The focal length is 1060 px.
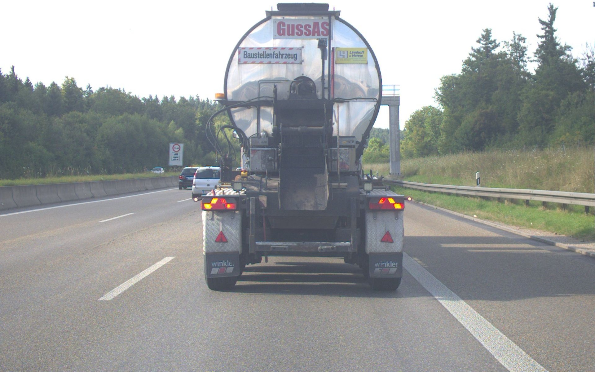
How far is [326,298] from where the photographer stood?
1241 cm

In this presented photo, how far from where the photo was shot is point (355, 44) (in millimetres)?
13122

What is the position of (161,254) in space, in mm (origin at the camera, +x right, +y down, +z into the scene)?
(-2326, 1257, 18458)

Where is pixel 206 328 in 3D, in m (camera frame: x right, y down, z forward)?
(-0.85, 1.39, 10.14)

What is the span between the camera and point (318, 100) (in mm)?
12900

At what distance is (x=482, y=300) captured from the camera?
1244 centimetres

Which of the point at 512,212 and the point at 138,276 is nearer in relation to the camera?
the point at 138,276

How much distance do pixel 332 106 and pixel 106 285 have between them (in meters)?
3.77

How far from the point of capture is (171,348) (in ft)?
29.8

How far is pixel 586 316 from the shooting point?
11062 mm

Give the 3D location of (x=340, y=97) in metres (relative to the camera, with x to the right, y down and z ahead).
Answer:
(0.56, -1.04, 13.11)

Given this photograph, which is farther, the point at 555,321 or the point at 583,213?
the point at 583,213

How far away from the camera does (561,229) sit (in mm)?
25206

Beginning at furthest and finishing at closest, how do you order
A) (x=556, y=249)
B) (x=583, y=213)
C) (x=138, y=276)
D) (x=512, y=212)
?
(x=512, y=212), (x=583, y=213), (x=556, y=249), (x=138, y=276)

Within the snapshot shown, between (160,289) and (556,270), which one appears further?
(556,270)

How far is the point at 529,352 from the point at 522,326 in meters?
1.51

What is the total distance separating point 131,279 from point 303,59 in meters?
3.85

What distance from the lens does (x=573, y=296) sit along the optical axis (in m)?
12.9

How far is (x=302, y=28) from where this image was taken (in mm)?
13150

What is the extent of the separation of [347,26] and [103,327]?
16.7ft

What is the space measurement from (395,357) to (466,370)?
0.67 meters

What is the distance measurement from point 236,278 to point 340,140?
215 centimetres

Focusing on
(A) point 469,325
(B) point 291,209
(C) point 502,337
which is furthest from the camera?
(B) point 291,209
